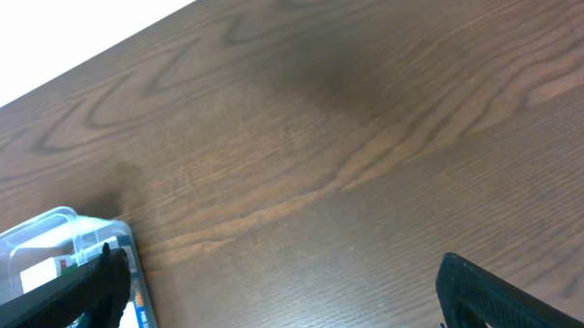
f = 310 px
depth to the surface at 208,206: 390 mm
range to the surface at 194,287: 373 mm
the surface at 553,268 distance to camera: 311 mm
